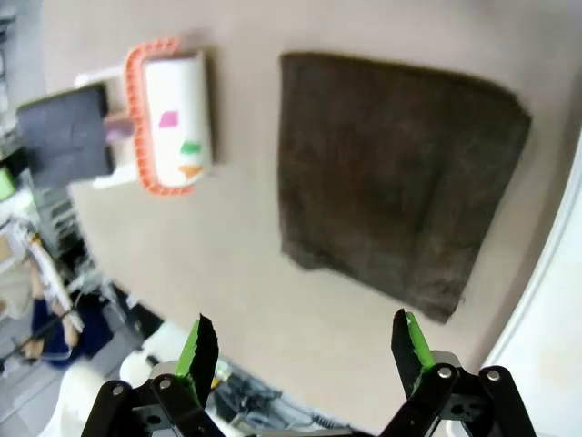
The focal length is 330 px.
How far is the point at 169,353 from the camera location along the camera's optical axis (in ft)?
2.136

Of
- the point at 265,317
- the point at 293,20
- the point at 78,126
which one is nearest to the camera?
the point at 293,20

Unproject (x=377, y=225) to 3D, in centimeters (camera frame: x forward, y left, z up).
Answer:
(23.2, -6.2, 0.0)

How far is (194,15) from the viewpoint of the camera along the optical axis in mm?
244

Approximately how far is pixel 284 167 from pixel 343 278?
0.109m

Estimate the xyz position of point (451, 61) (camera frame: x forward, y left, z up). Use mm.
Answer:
(163, -95, 97)

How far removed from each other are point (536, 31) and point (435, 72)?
0.234ft

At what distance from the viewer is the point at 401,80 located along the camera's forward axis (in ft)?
0.588

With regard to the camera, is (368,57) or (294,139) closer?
(368,57)

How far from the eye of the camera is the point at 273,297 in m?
0.353

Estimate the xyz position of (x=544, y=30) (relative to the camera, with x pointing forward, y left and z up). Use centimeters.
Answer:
(12.1, -14.1, 10.9)

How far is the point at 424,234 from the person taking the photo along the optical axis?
214mm

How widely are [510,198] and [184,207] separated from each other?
0.328 metres

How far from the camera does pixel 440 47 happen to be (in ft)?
0.535

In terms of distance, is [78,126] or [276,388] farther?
[276,388]

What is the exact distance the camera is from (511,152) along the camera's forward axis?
0.160 m

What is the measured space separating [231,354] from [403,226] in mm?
365

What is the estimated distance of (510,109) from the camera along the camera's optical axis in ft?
0.491

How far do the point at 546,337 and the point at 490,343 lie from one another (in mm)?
49

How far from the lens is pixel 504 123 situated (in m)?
0.154

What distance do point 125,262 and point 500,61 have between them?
61.3 centimetres

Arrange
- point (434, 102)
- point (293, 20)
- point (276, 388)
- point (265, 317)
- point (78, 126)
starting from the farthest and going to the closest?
1. point (276, 388)
2. point (265, 317)
3. point (78, 126)
4. point (293, 20)
5. point (434, 102)

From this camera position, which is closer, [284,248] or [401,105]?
[401,105]
